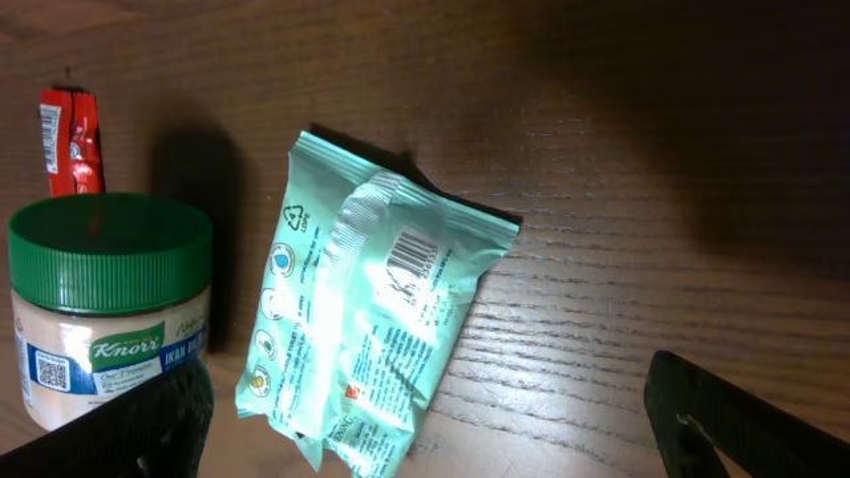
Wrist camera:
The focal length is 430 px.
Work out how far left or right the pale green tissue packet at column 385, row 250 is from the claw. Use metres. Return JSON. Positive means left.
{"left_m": 0.012}
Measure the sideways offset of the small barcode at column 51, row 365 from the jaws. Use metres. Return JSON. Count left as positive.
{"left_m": 0.133}
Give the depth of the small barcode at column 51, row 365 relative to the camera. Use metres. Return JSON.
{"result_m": 0.153}
